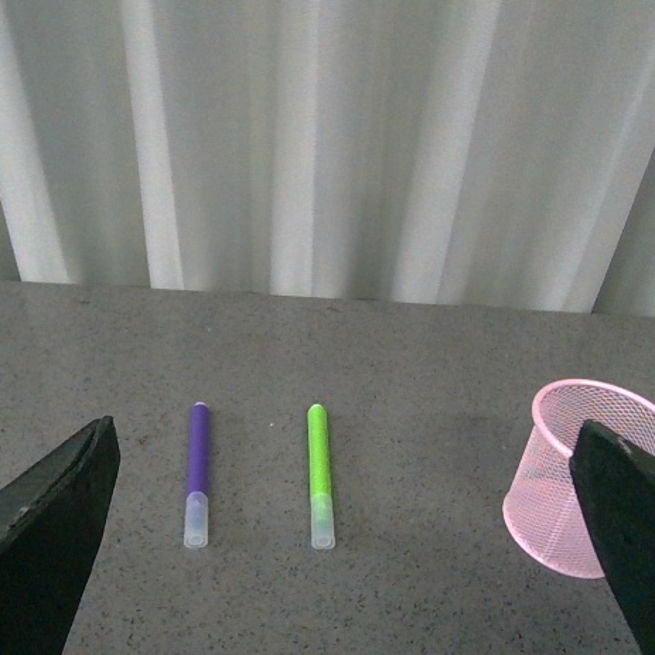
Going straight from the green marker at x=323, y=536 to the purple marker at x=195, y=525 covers 8.6 cm.
